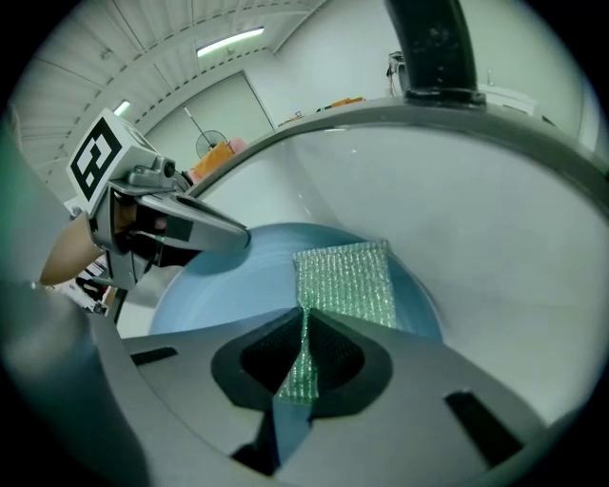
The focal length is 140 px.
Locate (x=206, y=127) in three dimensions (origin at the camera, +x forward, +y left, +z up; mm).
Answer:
(2594, 2463, 2801)

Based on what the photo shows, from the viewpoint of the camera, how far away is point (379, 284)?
114mm

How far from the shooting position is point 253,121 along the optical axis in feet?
9.922

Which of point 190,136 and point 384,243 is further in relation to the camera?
point 190,136

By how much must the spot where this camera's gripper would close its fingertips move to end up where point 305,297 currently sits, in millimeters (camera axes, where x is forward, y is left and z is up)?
(15, -7, 3)

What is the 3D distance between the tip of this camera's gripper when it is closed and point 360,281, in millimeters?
59

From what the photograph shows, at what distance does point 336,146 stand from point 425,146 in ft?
0.270

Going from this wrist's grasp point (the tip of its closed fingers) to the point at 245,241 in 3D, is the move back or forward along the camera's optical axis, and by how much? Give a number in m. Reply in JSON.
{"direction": "forward", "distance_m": 0.033}

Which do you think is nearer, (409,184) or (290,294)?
(409,184)

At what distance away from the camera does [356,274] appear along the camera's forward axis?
0.400 feet

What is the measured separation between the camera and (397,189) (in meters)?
0.090

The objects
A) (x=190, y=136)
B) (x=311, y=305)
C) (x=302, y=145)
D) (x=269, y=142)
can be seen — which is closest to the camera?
(x=311, y=305)

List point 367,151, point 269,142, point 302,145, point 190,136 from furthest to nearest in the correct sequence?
point 190,136
point 269,142
point 302,145
point 367,151

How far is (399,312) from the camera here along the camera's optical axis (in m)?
0.101

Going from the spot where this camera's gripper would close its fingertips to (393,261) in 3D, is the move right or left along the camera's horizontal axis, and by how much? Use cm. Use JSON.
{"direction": "right", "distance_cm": 8.4}

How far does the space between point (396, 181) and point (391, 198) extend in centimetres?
1.5

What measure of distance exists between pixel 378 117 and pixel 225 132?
440.2cm

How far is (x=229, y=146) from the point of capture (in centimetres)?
117.5

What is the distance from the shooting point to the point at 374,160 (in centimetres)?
9.4

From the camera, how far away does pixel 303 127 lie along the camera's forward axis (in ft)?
0.480

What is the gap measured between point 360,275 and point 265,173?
0.662 ft

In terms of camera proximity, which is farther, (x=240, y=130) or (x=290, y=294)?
(x=240, y=130)

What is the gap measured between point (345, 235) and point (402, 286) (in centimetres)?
7.0

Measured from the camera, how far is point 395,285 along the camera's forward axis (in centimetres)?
10.8

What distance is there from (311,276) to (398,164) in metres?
0.112

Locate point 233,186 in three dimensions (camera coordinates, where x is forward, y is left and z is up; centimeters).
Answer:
(20.9, 11.6, 8.6)

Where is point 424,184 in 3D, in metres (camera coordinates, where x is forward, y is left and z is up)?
(0.069, -0.072, 0.034)
